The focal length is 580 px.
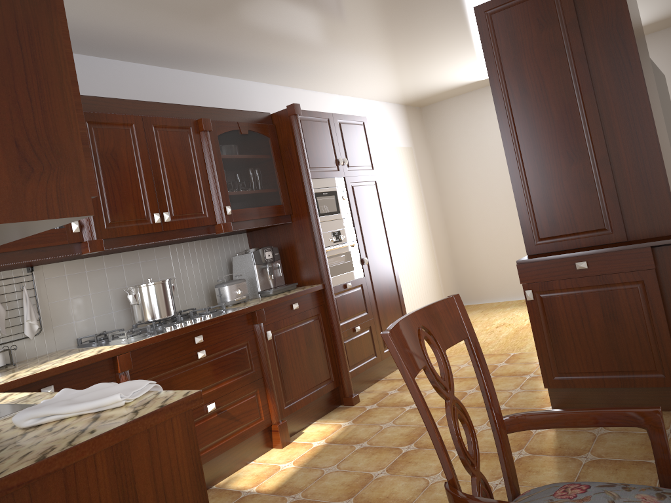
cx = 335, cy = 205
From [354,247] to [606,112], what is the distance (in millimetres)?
2013

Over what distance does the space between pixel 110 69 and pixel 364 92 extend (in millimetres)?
2766

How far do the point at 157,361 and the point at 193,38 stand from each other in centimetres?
190

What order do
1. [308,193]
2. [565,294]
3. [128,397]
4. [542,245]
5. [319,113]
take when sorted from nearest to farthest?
[128,397] < [565,294] < [542,245] < [308,193] < [319,113]

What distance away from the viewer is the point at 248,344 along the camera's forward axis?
3.25 meters

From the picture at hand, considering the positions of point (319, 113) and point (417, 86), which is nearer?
point (319, 113)

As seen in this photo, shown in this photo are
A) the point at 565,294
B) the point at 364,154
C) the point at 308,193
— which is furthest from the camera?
the point at 364,154

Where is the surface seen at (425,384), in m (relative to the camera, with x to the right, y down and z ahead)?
(0.61, 1.22, 3.94)

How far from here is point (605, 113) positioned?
289 centimetres

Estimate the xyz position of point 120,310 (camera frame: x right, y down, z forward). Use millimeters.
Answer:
(-1219, 600, 3290)

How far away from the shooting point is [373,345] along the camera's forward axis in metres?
4.25

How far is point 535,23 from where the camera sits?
3.03 metres

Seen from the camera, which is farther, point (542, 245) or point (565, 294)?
point (542, 245)

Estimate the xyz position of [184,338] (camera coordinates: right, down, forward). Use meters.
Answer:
(-0.75, 0.67, 2.90)

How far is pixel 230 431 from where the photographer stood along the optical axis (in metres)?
3.02

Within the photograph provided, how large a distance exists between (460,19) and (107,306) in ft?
9.85

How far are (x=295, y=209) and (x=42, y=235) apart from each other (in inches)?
68.5

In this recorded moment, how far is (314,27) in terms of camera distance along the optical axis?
371cm

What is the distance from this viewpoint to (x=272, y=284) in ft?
12.5

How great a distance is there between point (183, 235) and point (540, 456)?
207 centimetres

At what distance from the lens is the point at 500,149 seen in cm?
658

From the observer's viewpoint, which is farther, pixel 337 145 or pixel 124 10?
pixel 337 145

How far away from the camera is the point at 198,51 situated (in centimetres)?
373
